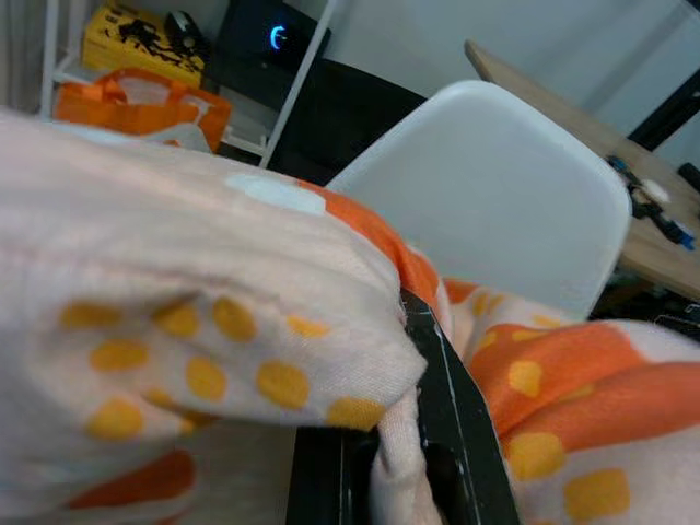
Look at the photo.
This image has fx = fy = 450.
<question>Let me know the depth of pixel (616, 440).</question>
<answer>~7.6 cm</answer>
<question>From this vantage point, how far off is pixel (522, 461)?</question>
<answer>~7.7 cm</answer>
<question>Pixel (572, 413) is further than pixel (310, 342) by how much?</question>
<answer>~2.3 cm</answer>
